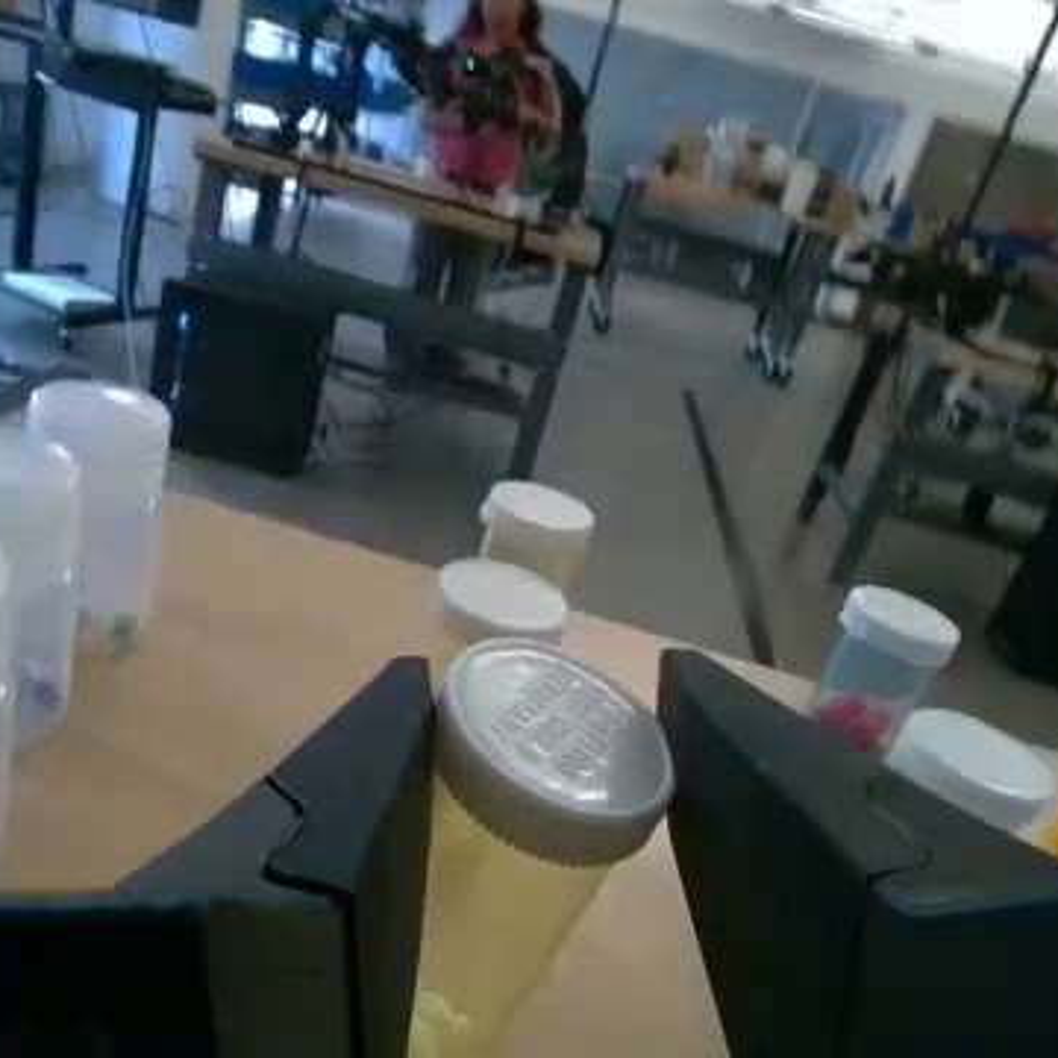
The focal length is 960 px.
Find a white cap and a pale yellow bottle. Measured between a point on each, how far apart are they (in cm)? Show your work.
White cap: at (551, 747), depth ≈ 9.6 cm
Pale yellow bottle: at (498, 603), depth ≈ 18.4 cm
Gap across the image ≈ 0.8 cm
Depth gap = 18.4 - 9.6 = 8.8 cm
Straight-line distance = √(gap across the image² + depth gap²) = √(0.8² + 8.8²) = 8.8 cm
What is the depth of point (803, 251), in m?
4.36
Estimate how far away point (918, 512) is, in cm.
323.6
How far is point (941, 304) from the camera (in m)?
3.28
